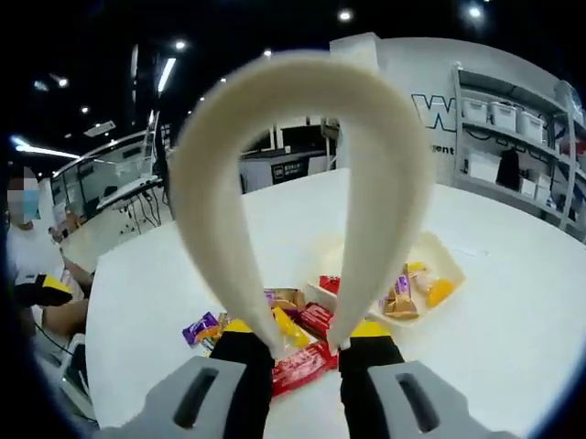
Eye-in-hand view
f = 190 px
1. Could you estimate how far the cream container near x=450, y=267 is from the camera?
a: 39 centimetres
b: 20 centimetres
b
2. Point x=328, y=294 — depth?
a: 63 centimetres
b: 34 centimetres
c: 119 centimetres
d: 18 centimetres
d
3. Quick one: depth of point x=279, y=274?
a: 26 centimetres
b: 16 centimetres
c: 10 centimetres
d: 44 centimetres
a
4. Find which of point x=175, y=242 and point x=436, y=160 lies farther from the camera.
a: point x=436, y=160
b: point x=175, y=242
a
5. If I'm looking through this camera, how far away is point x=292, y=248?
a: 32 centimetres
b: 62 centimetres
a
